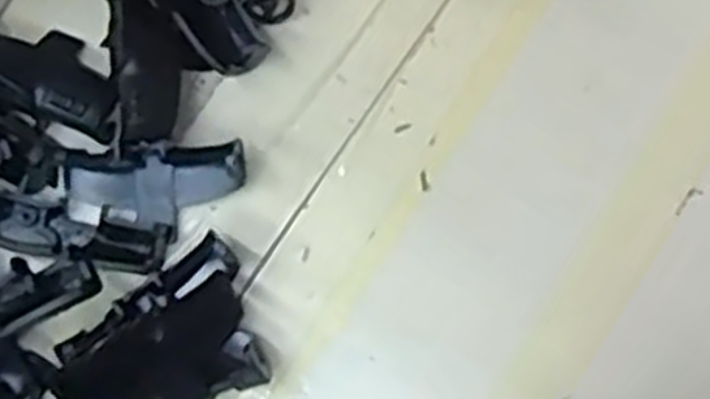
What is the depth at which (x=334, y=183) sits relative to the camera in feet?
0.76

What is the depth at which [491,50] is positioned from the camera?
0.23 m

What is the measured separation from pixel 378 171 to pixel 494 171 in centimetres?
2.6

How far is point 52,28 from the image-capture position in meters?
0.24

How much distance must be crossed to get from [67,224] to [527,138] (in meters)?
0.10

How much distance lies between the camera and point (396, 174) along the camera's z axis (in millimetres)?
231

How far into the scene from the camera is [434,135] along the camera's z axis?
23.1cm

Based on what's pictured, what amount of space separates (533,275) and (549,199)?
0.67 inches

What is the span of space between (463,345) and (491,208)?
3.1cm

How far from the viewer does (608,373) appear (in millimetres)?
219

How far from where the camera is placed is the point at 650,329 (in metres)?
0.22

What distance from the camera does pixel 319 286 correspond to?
22.9 centimetres

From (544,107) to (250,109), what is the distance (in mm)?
66

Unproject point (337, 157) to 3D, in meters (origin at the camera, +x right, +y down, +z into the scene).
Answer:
(-0.004, -0.009, 0.233)

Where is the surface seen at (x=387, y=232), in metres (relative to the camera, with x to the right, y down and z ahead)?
(0.007, 0.007, 0.229)

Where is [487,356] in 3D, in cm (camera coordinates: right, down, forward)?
(2.8, 3.4, 22.2)

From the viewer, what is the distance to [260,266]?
9.07 inches

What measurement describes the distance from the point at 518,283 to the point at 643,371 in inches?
1.28
